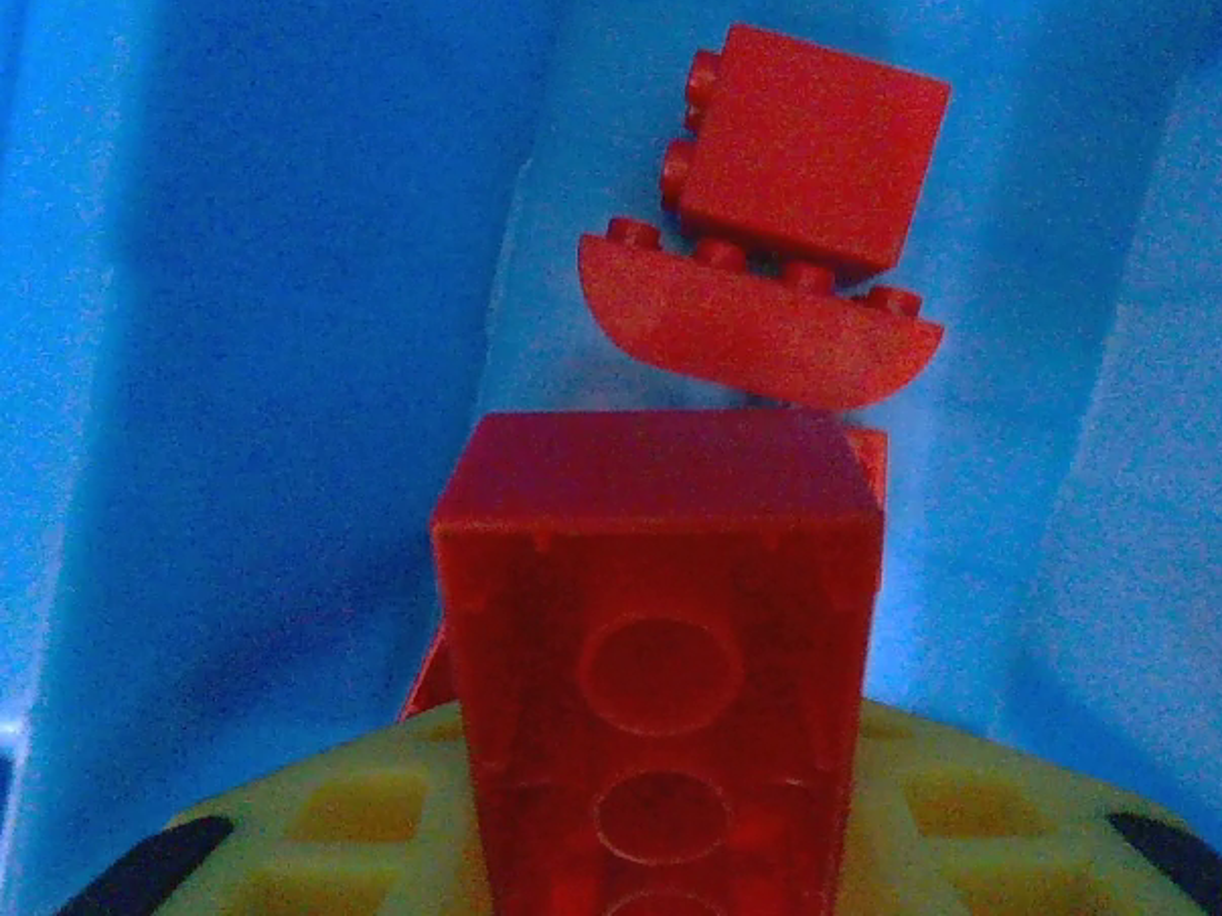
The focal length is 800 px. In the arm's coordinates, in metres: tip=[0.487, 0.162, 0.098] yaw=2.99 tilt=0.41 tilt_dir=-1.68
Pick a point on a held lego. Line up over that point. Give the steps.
Held lego: at (659, 653)
Going straight down, the gripper lands at: (663, 732)
Offset right in the image ≈ 0.000 m
Offset up in the image ≈ 0.020 m
Image right, in the arm's axes = (cos(yaw), sin(yaw)) = (cos(2.99), sin(2.99)) = (-0.989, 0.151)
Image up, in the arm's axes = (-sin(yaw), cos(yaw)) = (-0.151, -0.989)
Move = offset right × image right + offset up × image up = 0.000 × (-0.989, 0.151) + 0.020 × (-0.151, -0.989) = (-0.003, -0.020) m
Goal = tip + move = (0.487, 0.162) + (-0.003, -0.020) = (0.484, 0.142) m
Distance to move = √((-0.003)² + (-0.020)²) = 0.02022 m
Already lined up (within 0.02 m)? 0.02022 ≥ 0.02, so no
